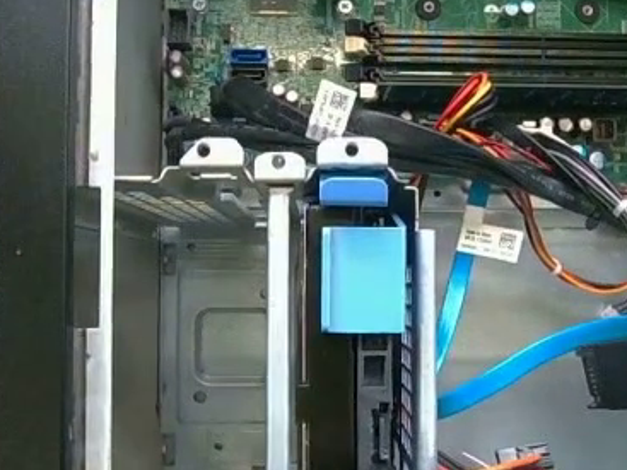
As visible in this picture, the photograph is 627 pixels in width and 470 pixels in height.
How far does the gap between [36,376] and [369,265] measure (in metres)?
0.08

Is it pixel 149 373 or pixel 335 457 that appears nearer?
pixel 335 457

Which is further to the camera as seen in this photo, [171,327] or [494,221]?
[171,327]

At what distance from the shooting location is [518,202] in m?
0.27

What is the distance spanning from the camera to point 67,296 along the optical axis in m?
0.15

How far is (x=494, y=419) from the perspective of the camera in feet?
1.06

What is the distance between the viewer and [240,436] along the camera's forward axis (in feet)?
1.05

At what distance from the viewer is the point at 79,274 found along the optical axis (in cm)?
15.5

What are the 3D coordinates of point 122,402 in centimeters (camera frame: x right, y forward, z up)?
(-6.9, 24.6, -6.0)

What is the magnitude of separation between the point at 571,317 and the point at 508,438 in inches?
2.62

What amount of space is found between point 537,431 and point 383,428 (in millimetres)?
182

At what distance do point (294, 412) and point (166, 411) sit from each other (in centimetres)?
16.5

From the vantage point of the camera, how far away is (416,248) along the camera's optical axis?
17.9 centimetres

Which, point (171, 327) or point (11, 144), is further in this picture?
point (171, 327)

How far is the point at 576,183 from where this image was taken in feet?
0.84

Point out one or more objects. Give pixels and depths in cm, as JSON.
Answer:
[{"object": "disk", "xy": [363, 281], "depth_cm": 16.8}]

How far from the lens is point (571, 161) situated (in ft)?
0.84

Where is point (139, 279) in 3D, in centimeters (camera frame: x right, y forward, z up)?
(-7.2, 28.3, -1.8)
